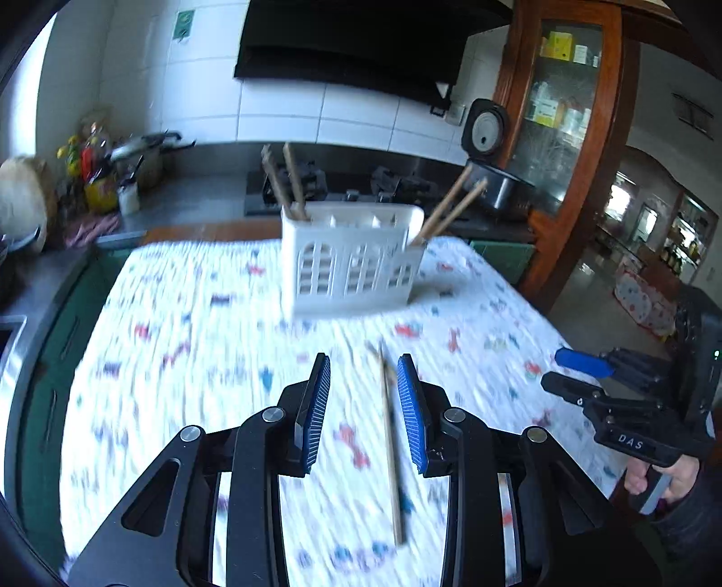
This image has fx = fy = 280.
Question: Give me the range from the camera to pixel [489, 361].
[A] 36.9 centimetres
[B] 22.6 centimetres
Answer: [A] 36.9 centimetres

Question: What's the camera's distance to pixel [303, 357]?
[A] 32.4 centimetres
[B] 9.3 centimetres
[C] 17.3 centimetres
[D] 5.0 centimetres
Answer: [A] 32.4 centimetres

Question: How much extra distance from the camera does pixel [582, 414] have compared with pixel [214, 421]?
[A] 46.8 centimetres
[B] 12.7 centimetres
[C] 24.4 centimetres
[D] 6.6 centimetres
Answer: [D] 6.6 centimetres

Question: Checking: how far is pixel [239, 90] from my camera right now?
[A] 76.9 centimetres
[B] 54.9 centimetres
Answer: [A] 76.9 centimetres

Question: Between pixel [214, 421] and pixel [303, 357], how far is it?
[A] 28.4 centimetres
[B] 13.3 centimetres
Answer: [B] 13.3 centimetres

Question: I need to know: is pixel [231, 330] over 80 centimetres from the camera?
[A] Yes
[B] No
Answer: [B] No

Question: What's the z-distance of pixel [244, 391] from the camera?
[A] 27.0 centimetres
[B] 17.2 centimetres
Answer: [A] 27.0 centimetres

Question: Pixel [244, 391] to pixel [239, 90], how far?
[A] 105.9 centimetres
[B] 55.8 centimetres
[C] 29.4 centimetres
Answer: [A] 105.9 centimetres

